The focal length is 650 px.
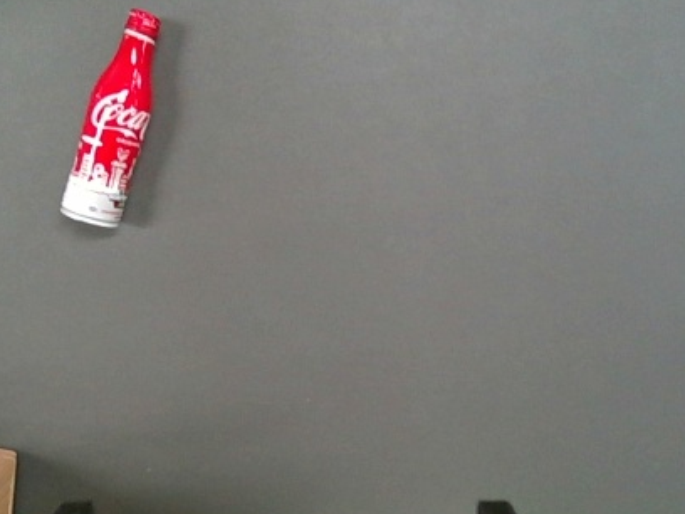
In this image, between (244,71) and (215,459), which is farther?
(215,459)

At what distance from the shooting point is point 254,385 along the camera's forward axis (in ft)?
2.10

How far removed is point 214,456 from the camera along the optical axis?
2.118 feet

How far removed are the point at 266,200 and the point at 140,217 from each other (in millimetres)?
120

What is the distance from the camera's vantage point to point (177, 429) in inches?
25.17

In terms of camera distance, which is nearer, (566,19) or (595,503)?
(566,19)

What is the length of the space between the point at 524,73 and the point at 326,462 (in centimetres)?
42.6

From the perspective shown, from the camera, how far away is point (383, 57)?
1.985 feet

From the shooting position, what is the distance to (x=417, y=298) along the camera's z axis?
0.64 meters

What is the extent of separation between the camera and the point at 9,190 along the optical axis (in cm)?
60.2

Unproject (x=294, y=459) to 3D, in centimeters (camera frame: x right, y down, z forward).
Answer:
(-4.9, 20.8, 65.2)

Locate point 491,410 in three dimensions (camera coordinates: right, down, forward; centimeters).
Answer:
(15.1, 15.7, 65.9)

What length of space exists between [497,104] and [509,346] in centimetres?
23.5

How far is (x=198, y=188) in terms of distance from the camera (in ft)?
2.01

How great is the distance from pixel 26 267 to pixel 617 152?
57.5 cm

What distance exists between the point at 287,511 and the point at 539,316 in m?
0.33

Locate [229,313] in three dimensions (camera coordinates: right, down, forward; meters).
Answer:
(-0.111, 0.055, 0.628)

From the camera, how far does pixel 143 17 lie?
564 mm

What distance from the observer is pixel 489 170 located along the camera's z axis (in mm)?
625

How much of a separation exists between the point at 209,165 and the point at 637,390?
1.595 feet
